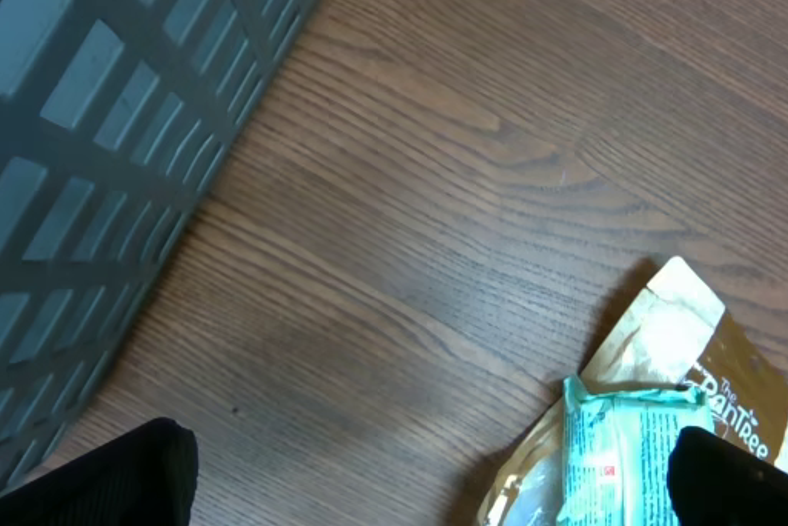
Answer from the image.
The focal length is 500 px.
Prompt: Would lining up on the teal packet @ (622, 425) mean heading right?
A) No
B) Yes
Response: B)

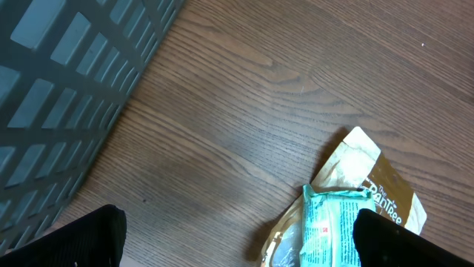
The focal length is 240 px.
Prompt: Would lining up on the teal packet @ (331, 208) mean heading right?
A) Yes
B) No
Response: A)

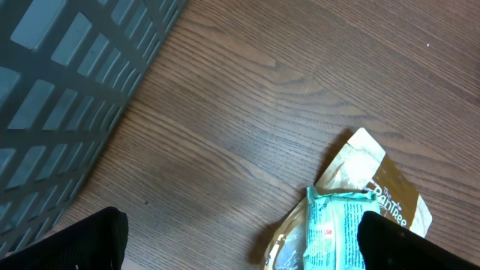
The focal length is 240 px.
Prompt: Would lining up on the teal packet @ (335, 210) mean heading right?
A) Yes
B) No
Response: A)

